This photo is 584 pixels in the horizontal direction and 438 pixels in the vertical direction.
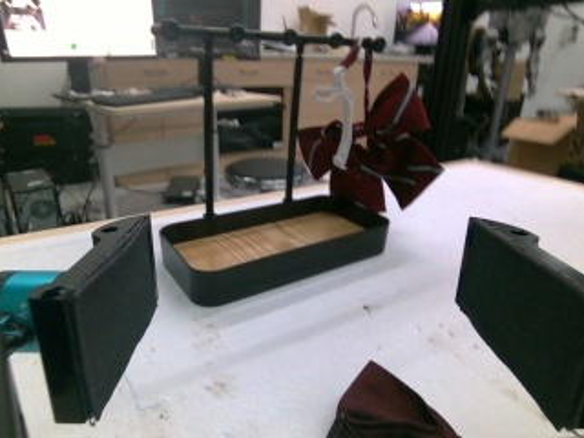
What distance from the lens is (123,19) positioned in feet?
5.048

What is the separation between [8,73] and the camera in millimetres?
2422

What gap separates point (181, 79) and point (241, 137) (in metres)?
0.567

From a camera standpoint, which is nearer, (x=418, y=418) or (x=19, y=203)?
(x=418, y=418)

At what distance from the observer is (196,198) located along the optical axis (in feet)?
7.665

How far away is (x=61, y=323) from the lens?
0.060 meters

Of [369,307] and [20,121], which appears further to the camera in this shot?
[20,121]

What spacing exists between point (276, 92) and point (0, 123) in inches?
66.70

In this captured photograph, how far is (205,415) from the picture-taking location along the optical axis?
0.205 meters

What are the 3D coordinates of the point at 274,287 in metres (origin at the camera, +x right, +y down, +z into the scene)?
(-0.014, 0.055, 0.319)

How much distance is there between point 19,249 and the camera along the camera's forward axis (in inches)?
14.32

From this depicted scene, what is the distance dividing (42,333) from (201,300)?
9.24 inches

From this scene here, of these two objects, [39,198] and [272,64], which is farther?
[272,64]

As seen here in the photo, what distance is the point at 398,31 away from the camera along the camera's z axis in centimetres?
344.0

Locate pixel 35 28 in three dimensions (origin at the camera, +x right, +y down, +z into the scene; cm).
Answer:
(-90.2, -67.1, 133.1)

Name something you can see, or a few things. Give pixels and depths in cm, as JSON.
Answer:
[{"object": "black T-bar stand", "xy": [265, 37], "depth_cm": 32.7}]

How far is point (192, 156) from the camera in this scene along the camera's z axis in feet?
6.807

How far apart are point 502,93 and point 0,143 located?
338.6 centimetres
